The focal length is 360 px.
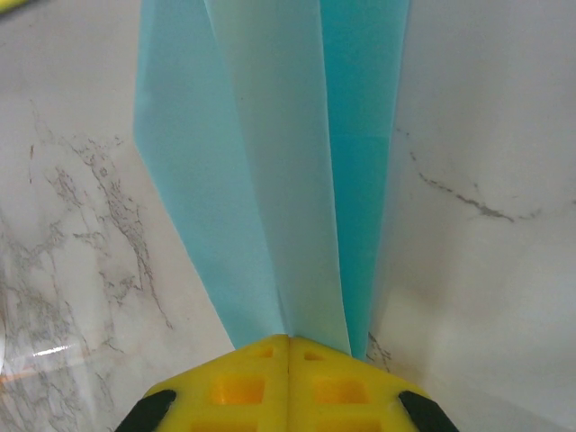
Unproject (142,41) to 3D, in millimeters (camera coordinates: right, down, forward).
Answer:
(-51, -63, 124)

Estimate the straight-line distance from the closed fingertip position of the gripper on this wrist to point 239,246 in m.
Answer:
0.033

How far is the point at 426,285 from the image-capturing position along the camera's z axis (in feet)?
0.242

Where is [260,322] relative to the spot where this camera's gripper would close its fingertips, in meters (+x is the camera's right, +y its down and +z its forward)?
(-0.008, -0.007, 0.008)

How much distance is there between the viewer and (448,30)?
0.225 ft

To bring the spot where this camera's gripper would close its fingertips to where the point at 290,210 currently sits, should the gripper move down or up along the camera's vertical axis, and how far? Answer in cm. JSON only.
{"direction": "up", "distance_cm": 3.8}

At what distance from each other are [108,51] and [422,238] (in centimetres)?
14.0

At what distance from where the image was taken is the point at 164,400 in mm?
62

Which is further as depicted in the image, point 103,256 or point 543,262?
point 103,256

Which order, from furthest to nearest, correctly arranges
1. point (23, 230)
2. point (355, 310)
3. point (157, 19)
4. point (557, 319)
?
point (23, 230) > point (157, 19) > point (355, 310) > point (557, 319)

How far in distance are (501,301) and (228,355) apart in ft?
0.187

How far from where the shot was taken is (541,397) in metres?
0.063

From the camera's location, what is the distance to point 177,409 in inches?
2.32

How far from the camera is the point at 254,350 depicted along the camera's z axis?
81 millimetres

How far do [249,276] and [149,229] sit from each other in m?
0.051

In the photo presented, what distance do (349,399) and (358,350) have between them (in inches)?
0.53

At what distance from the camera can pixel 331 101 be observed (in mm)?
82

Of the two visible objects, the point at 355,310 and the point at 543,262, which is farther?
the point at 355,310

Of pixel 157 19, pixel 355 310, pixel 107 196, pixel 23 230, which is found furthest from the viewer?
pixel 23 230

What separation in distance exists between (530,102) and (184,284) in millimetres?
107

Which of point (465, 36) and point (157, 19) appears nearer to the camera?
point (465, 36)

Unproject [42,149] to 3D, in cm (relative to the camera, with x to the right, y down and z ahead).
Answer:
(-12.8, -3.6, 18.4)

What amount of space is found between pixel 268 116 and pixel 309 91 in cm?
1.3

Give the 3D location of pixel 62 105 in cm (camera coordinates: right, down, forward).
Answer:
(-10.8, -5.4, 16.8)

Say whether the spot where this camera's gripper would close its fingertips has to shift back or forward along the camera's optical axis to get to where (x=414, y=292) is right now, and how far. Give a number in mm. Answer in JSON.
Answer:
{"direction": "back", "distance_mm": 18}

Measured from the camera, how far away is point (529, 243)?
6.3 centimetres

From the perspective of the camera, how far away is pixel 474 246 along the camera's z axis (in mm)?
68
